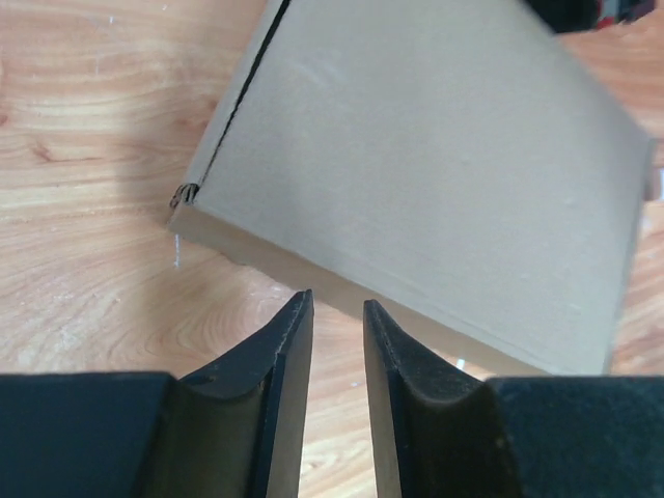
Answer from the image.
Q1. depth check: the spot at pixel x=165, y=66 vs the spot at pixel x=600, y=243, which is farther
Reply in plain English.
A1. The spot at pixel x=600, y=243.

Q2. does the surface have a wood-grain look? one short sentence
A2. Yes, the surface has a light wood-grain pattern.

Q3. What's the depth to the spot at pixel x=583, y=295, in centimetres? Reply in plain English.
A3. Depth: 23.5 cm.

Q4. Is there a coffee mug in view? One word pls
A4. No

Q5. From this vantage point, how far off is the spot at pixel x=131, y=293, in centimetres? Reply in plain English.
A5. The depth is 18.5 cm.

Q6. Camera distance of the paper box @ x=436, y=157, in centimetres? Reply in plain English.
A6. I'd say 18.8 cm.

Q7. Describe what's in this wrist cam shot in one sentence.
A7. A flat grey-brown cardboard box sits at an angle on a light wood-grain surface, with two dark gripper fingers in the foreground and a dark object partly visible at the top right.

